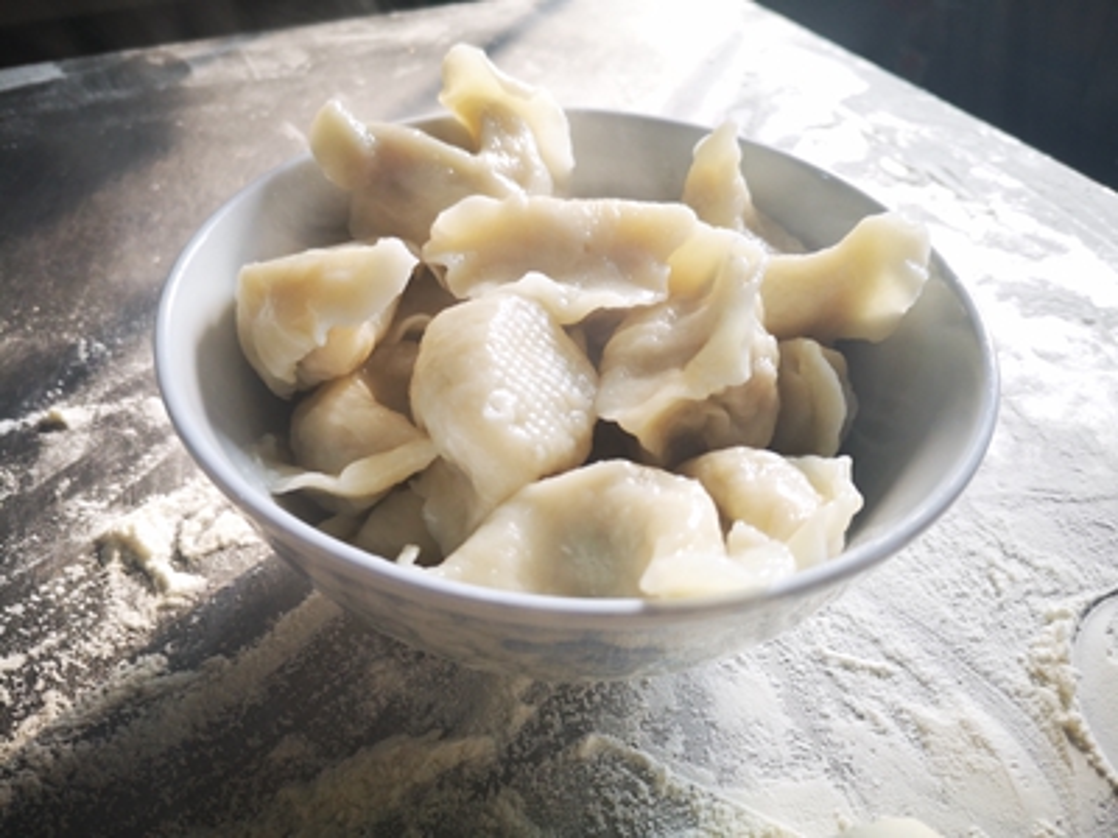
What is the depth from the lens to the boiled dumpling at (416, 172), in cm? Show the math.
Opposite edges: (315, 120), (522, 193)
Real size parallel to the image plane ≈ 5.7 cm
Apparent size = √((522 - 315)² + (193 - 120)²) = 219 px
Focal length ≈ 870 px
Distance = focal length × real size / apparent size = 870 × 5.7 / 219 = 22.6 cm
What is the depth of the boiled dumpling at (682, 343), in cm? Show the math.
Opposite edges: (699, 225), (697, 454)
Real size parallel to the image plane ≈ 4.9 cm
Apparent size = √((699 - 697)² + (454 - 225)²) = 229 px
Distance = focal length × real size / apparent size = 870 × 4.9 / 229 = 18.6 cm
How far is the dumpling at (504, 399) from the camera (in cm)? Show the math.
Opposite edges: (443, 310), (562, 471)
Real size parallel to the image plane ≈ 4.0 cm
Apparent size = √((562 - 443)² + (471 - 310)²) = 200 px
Distance = focal length × real size / apparent size = 870 × 4.0 / 200 = 17.4 cm
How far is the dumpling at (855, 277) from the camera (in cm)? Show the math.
Opposite edges: (763, 278), (927, 278)
Real size parallel to the image plane ≈ 3.7 cm
Apparent size = 927 - 763 = 164 px
Distance = focal length × real size / apparent size = 870 × 3.7 / 164 = 19.6 cm
